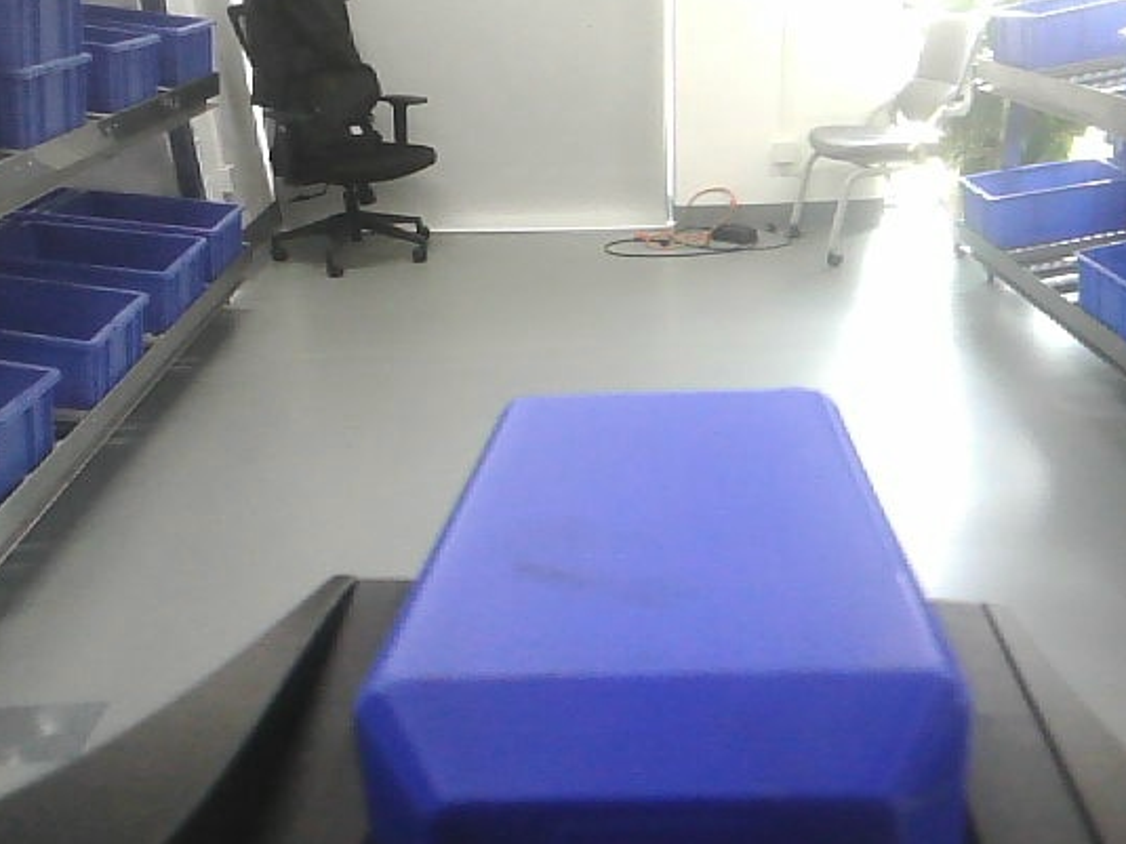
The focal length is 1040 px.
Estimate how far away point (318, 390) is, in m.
2.626
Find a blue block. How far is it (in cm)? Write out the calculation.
Position in the image: (664, 611)
Edges: (365, 688), (964, 688)
Apparent size = 964 - 365 = 599 px
Physical size ≈ 4.2 cm
Distance from the camera = focal length * physical size / apparent size = 1040 * 4.2 / 599 = 7.3 cm
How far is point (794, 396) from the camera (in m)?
0.121
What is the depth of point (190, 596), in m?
1.836
